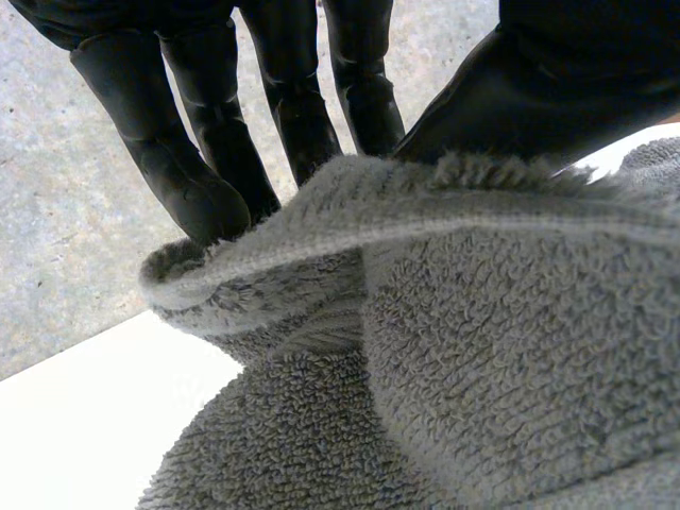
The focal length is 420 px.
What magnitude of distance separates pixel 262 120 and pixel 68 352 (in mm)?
455

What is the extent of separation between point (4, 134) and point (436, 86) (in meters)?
0.75

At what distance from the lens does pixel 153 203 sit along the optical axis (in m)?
0.63

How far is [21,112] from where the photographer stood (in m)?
0.54

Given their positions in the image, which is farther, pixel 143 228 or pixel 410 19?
pixel 410 19

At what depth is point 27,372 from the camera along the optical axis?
54.7 centimetres

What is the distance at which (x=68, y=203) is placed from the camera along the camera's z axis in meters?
0.57

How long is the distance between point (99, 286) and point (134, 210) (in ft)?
0.40

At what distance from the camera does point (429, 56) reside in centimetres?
85.7

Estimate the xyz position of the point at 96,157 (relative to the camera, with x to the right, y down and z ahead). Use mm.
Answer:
(-346, -143, 585)

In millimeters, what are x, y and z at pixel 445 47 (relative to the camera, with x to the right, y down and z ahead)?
(221, -447, 875)

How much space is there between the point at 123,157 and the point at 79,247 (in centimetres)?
14.2

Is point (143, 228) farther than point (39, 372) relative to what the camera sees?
Yes

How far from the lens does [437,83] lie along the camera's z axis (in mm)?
875

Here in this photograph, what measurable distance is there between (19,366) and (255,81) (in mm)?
545

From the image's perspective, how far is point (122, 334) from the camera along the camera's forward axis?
56.8 centimetres

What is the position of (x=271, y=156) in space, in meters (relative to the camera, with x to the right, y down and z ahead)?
(-0.119, -0.174, 0.713)

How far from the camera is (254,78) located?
684mm

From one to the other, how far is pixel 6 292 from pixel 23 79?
28.1 centimetres

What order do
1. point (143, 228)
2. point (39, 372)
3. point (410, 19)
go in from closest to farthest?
1. point (39, 372)
2. point (143, 228)
3. point (410, 19)

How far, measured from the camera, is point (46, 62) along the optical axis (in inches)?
21.53

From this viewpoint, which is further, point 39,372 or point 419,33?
point 419,33

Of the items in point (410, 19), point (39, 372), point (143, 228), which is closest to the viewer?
point (39, 372)
